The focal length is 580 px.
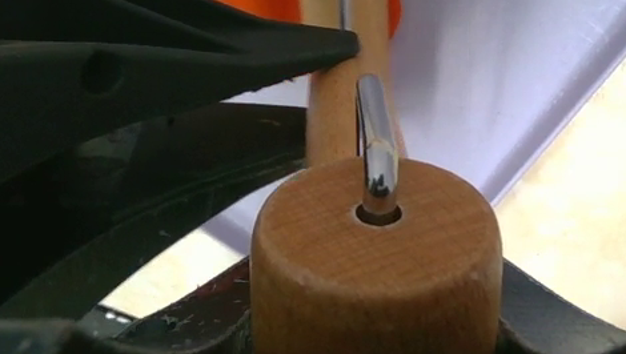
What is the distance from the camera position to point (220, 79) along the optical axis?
13.0 centimetres

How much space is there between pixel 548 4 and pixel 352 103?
108mm

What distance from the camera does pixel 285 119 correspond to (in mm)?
175

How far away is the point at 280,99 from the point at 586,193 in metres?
0.15

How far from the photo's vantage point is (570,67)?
0.715 ft

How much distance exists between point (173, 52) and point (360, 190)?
0.06 metres

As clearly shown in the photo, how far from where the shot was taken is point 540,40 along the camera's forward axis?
8.56 inches

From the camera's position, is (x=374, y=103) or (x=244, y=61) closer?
(x=374, y=103)

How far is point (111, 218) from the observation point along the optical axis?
12.8 centimetres

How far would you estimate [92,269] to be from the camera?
0.410 feet

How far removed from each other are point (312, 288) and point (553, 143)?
0.653 ft

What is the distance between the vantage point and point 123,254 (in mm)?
131

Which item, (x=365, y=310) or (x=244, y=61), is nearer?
(x=365, y=310)

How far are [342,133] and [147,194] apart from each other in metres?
0.05

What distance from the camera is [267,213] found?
82 mm

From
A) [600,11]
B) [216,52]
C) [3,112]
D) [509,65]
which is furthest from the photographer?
[509,65]

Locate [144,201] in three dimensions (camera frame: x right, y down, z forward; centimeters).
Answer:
(-3.6, 0.5, 13.4)

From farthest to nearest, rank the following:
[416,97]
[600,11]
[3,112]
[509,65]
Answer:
[416,97], [509,65], [600,11], [3,112]

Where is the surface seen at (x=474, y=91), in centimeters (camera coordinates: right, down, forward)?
(7.0, -3.7, 23.9)

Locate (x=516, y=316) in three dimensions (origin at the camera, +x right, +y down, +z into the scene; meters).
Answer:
(0.028, 0.019, 0.078)

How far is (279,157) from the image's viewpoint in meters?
0.16

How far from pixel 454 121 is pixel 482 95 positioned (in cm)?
1.8
